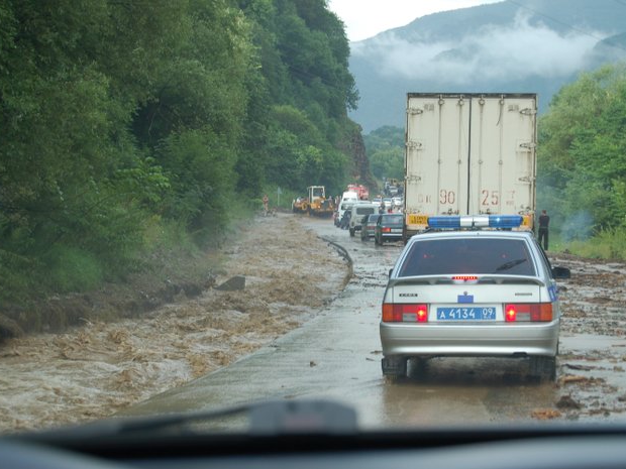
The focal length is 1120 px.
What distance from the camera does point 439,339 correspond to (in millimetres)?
10777

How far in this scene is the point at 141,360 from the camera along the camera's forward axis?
49.5ft

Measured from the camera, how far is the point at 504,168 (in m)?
23.6

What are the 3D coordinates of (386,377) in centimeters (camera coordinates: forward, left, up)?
(1193, -78, -153)

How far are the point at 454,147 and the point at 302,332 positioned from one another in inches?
306

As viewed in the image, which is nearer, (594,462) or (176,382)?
(594,462)

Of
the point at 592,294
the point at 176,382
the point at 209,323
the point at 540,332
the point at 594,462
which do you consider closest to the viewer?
the point at 594,462

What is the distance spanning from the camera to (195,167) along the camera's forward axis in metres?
35.0

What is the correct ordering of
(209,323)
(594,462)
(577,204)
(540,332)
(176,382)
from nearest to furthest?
(594,462)
(540,332)
(176,382)
(209,323)
(577,204)

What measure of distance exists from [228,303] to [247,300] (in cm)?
88

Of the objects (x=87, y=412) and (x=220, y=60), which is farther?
(x=220, y=60)

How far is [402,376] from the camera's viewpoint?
1168 centimetres

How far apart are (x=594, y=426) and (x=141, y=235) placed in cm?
2124

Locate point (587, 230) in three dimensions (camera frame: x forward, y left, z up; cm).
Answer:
(5128, -1261, 19)

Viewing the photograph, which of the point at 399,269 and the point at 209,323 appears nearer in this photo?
the point at 399,269

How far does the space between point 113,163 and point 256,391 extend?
12.8 m

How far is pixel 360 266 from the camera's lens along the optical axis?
112 ft

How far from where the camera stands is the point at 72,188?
19.9 m

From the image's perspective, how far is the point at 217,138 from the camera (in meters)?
36.6

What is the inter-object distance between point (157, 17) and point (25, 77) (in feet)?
13.8

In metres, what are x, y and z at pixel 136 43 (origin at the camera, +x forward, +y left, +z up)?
(19.42, 3.06, 3.31)

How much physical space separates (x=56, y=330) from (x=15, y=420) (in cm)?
732

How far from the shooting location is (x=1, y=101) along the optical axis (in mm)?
15324
